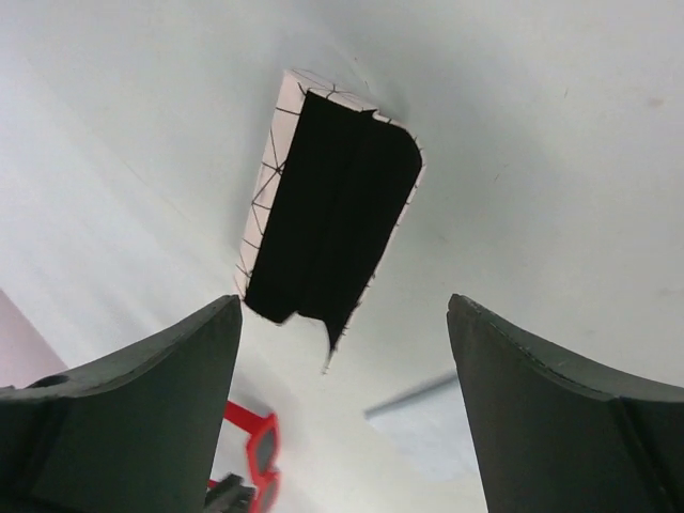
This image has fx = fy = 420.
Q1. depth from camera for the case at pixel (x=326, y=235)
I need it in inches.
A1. 10.6 in.

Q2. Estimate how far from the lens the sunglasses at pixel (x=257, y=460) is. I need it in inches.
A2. 15.0 in.

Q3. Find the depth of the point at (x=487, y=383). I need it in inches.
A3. 4.3 in.

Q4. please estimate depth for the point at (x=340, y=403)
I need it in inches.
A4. 13.7 in.

